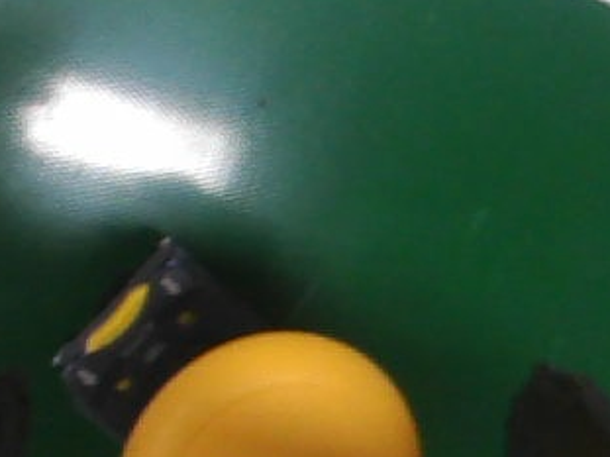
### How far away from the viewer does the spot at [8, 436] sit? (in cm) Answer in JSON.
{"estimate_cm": 10.2}

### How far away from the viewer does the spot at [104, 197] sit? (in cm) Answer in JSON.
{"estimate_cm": 18.0}

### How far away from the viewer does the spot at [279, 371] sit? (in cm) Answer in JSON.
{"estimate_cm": 12.8}

